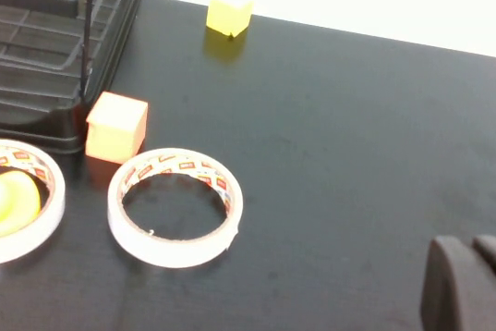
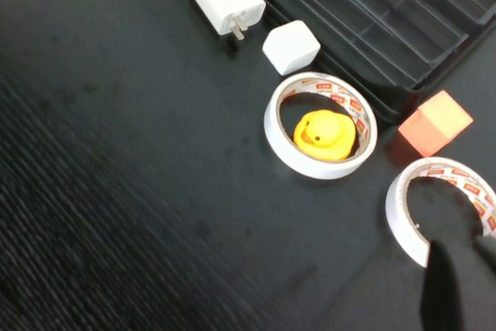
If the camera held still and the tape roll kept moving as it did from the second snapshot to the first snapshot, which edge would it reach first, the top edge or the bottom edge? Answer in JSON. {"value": "the bottom edge"}
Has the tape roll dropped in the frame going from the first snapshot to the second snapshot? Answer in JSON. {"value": "no"}
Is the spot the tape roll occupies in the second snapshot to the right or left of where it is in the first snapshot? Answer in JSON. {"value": "right"}
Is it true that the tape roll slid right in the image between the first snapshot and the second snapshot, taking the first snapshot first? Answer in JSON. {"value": "yes"}
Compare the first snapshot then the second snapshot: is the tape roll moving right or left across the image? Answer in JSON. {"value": "right"}
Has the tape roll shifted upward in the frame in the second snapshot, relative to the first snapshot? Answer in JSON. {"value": "yes"}
